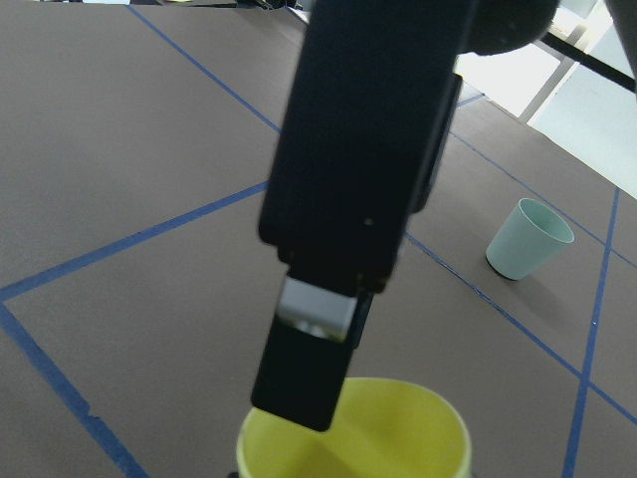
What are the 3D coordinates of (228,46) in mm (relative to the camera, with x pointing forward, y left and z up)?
(733, 143, 309)

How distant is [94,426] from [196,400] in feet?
0.207

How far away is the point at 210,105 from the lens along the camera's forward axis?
58.6cm

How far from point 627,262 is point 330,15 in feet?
2.914

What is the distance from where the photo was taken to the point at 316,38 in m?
0.098

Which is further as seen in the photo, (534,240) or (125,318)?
(534,240)

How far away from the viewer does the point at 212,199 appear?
1.508 feet

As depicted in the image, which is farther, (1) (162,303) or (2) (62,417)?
(1) (162,303)

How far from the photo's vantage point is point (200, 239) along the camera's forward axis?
0.414 meters

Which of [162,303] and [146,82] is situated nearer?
[162,303]

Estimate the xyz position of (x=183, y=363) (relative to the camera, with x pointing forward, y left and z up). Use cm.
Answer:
(32.4, 9.4, -8.6)

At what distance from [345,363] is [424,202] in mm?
54

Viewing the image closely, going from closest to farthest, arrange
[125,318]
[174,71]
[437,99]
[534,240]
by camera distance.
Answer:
1. [437,99]
2. [125,318]
3. [534,240]
4. [174,71]

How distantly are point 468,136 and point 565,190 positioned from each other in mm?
228

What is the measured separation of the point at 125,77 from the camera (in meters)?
0.547

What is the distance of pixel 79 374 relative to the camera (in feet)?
0.947

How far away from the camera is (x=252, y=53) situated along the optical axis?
0.754m

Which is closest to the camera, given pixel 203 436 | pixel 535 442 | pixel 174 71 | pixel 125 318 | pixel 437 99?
pixel 437 99

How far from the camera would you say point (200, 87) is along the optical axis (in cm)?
60.6

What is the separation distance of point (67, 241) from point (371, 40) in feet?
1.085

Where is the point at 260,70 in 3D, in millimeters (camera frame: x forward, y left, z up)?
(719, 91, 266)

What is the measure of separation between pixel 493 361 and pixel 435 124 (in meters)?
0.421

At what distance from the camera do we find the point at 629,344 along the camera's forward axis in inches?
23.90
